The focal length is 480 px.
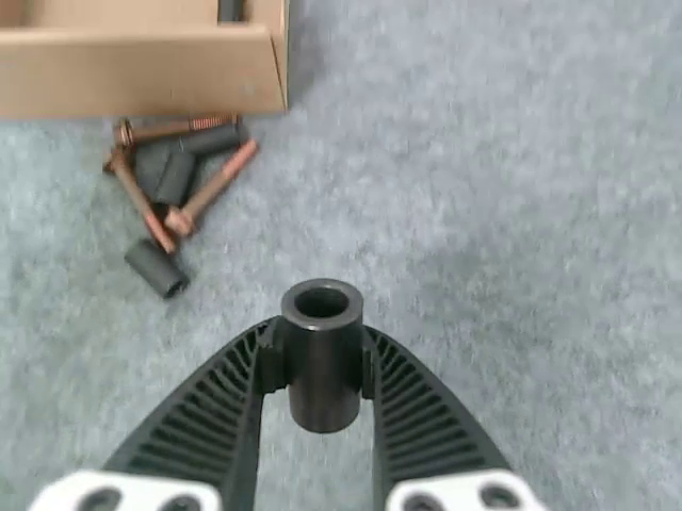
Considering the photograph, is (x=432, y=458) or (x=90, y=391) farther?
(x=90, y=391)

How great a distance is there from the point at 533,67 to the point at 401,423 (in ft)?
1.03

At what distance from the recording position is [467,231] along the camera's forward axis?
29.0 centimetres

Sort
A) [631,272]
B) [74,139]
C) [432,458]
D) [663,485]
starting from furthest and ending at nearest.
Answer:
[74,139] → [631,272] → [663,485] → [432,458]

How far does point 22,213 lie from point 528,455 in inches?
12.52

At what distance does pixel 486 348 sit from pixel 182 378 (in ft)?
0.54

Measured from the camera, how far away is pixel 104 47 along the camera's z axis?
0.26 metres

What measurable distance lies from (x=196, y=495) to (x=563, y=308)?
0.25 metres

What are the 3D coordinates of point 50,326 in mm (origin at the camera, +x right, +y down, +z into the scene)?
(-166, 39, 267)

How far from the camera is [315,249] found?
28.5cm

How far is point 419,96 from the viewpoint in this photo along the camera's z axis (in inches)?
12.80

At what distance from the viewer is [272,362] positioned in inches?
4.75

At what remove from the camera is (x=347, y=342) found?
11.9 cm

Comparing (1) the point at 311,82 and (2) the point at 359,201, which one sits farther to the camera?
(1) the point at 311,82

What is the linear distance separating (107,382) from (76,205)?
111 millimetres

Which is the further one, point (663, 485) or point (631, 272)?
point (631, 272)

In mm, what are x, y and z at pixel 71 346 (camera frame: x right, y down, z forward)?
(-152, 49, 263)

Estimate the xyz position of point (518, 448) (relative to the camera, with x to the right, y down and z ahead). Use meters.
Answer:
(0.086, 0.099, 0.247)

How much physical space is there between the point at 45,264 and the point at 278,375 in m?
0.22

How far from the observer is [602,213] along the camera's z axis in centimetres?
29.6

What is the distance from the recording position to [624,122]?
321 millimetres

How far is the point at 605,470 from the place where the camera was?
24.4cm

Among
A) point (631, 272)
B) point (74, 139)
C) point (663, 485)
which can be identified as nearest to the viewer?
point (663, 485)
